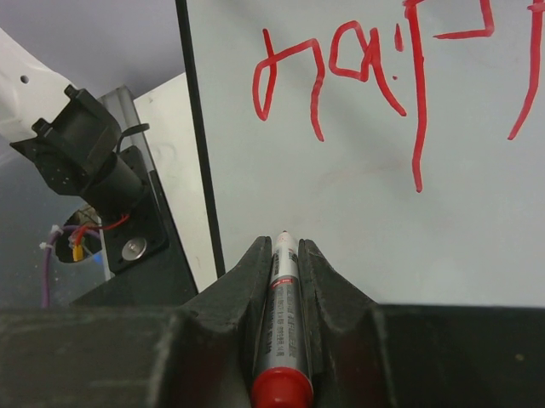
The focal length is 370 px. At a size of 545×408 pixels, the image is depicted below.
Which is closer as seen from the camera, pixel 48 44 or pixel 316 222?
pixel 316 222

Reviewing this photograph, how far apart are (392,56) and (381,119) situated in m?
0.029

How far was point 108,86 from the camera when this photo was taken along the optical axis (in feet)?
2.142

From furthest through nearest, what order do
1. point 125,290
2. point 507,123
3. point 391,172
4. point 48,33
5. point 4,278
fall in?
1. point 48,33
2. point 4,278
3. point 125,290
4. point 391,172
5. point 507,123

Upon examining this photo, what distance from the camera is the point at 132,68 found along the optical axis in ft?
2.129

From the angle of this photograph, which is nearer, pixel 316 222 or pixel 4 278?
pixel 316 222

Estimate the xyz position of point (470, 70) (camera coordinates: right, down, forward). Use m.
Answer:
(0.087, -0.059, 0.157)

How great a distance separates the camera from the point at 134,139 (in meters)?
0.550

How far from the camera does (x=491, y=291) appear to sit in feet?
0.599

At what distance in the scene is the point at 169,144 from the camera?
20.49 inches

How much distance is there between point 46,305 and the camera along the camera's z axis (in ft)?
1.348

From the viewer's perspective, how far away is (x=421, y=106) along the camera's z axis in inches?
6.64

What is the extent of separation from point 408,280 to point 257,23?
0.156 m

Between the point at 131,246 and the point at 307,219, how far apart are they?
27.6 centimetres

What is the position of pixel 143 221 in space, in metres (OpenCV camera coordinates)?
(-0.149, 0.020, 0.436)

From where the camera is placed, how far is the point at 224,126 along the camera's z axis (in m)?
0.209

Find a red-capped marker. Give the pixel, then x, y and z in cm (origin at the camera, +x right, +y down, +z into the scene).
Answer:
(283, 293), at (0.3, 2.5, 10.2)

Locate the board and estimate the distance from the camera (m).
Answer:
(461, 221), 0.178 m

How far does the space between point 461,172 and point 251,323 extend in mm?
139
